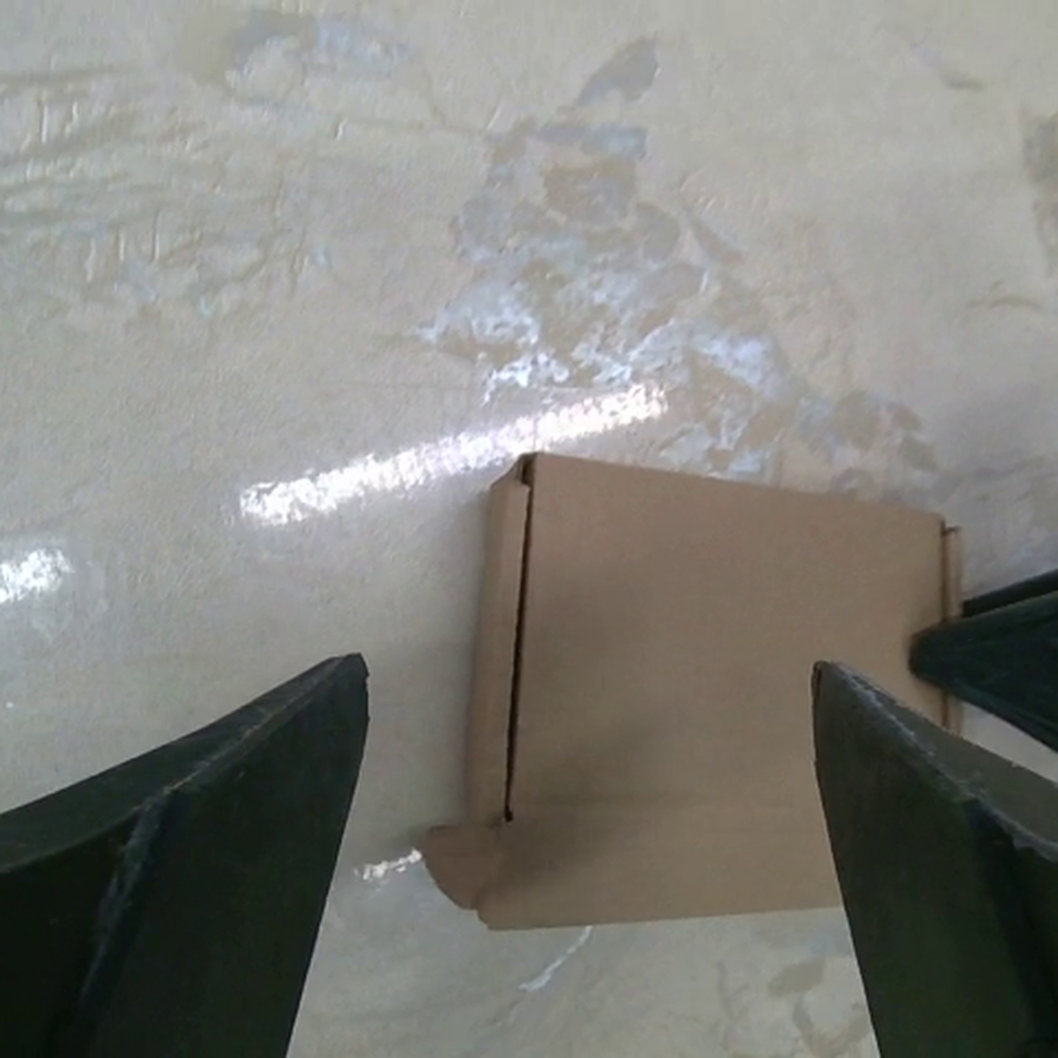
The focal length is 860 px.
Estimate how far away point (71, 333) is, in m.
0.19
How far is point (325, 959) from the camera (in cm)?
19.6
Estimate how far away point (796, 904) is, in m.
0.21
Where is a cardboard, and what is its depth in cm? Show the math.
Pixel: (660, 616)
Endpoints: (671, 918), (731, 483)
Span in the image = √((731 - 671)² + (918 - 483)²) = 439 px
Physical span ≈ 10.5 cm
Distance from the camera = focal length · physical span / span in the image = 860 · 10.5 / 439 = 20.6 cm
